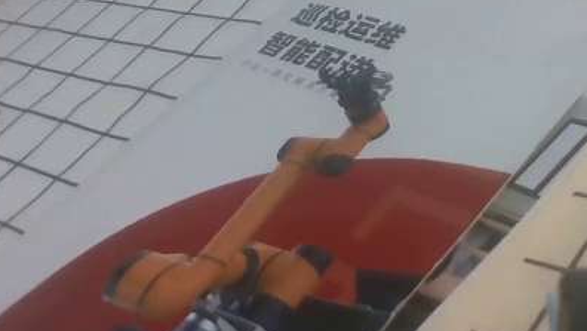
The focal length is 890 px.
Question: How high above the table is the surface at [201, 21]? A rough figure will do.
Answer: approx. 0 inches

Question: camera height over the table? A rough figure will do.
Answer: approx. 11 inches

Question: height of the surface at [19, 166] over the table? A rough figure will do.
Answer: approx. 0 inches

